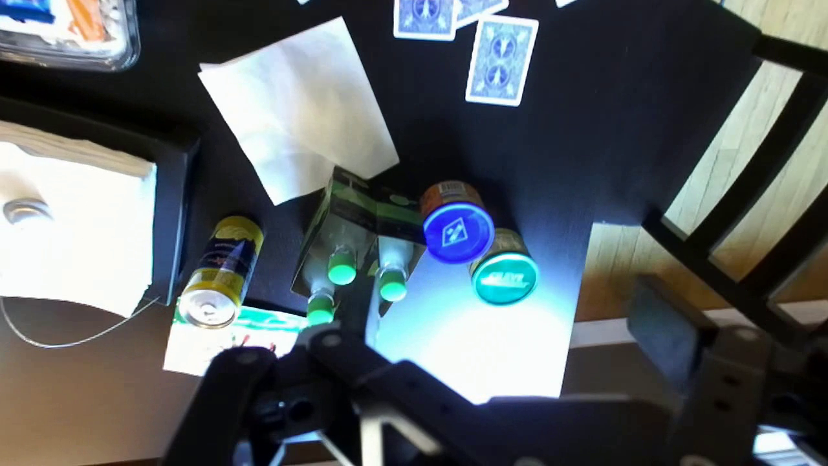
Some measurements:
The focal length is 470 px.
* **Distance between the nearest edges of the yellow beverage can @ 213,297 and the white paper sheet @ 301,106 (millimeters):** 32 mm
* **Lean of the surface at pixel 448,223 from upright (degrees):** 82°
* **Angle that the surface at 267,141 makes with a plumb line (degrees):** 88°
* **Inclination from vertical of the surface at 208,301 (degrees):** 87°
